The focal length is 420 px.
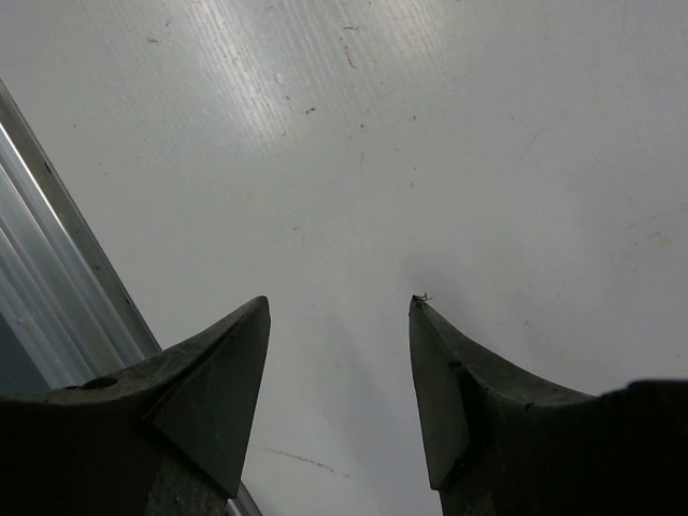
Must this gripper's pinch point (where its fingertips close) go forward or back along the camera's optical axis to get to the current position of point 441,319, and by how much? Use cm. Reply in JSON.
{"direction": "back", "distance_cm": 3.0}

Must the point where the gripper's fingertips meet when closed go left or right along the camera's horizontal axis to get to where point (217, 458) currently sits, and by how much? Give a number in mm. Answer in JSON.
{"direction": "left", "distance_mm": 26}

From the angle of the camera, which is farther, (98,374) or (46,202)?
(98,374)

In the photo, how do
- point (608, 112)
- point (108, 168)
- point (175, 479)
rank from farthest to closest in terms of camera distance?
point (108, 168), point (608, 112), point (175, 479)

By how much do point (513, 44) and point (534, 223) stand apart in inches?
4.06

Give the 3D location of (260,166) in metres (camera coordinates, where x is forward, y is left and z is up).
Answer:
(0.271, 0.059, 0.058)

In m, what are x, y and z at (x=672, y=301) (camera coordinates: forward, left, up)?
(0.256, -0.196, -0.028)

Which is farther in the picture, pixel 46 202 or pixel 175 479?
pixel 46 202

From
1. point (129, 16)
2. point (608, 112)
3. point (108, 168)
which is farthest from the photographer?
point (108, 168)

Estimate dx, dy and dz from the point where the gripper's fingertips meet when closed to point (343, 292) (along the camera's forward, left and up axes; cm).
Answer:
(13.6, 0.1, -0.6)

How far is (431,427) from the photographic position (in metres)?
0.11

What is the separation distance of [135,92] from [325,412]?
0.832 ft

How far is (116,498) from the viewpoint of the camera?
6.2cm

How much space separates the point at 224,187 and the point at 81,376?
7.71 inches

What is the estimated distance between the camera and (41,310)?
315 mm

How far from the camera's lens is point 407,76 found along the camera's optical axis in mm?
246

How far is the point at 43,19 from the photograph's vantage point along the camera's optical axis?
26.7 cm

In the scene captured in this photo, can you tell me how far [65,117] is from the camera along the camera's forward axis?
0.28 m

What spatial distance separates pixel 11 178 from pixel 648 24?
412 millimetres

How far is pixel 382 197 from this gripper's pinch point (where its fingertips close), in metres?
0.13

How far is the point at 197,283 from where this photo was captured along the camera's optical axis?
0.30 meters

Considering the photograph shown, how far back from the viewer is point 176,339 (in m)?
0.31

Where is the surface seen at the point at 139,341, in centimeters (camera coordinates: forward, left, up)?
(31.5, 16.0, -6.4)

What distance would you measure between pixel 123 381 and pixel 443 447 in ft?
0.22

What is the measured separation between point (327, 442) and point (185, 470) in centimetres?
25.7

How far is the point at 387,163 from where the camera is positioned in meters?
0.26

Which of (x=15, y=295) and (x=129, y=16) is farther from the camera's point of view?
(x=15, y=295)
